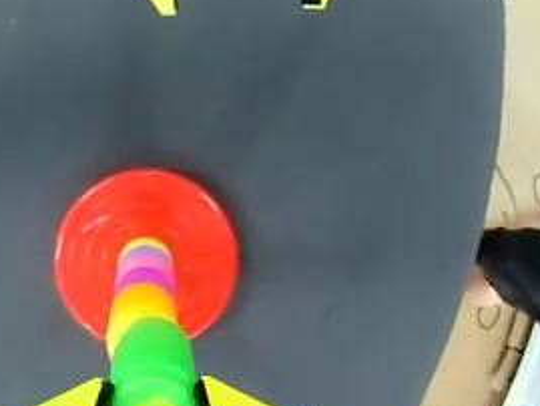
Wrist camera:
- the depth at the point at (x=380, y=31)?
a: 27.5 cm
b: 75.4 cm
c: 45.6 cm
d: 124.8 cm
- c
- the depth at the point at (x=241, y=204)?
a: 177.6 cm
b: 85.6 cm
c: 41.3 cm
- c
- the depth at the point at (x=362, y=51)?
a: 44.9 cm
b: 21.6 cm
- a
- the depth at the point at (x=29, y=386)?
a: 35.3 cm
b: 72.3 cm
c: 17.2 cm
d: 148.2 cm
- a
- the depth at the point at (x=490, y=308)?
a: 282.7 cm
b: 142.9 cm
- b
- the depth at the point at (x=354, y=135)?
a: 276.6 cm
b: 44.5 cm
c: 81.9 cm
d: 150.5 cm
- b
- From the camera, how far is the point at (x=514, y=218)?
a: 231.9 cm
b: 146.0 cm
- b
- What's the 3D distance the point at (x=29, y=386) to the point at (x=380, y=31)?
a: 19.1 cm
b: 32.3 cm
c: 54.8 cm
d: 11.3 cm
- c
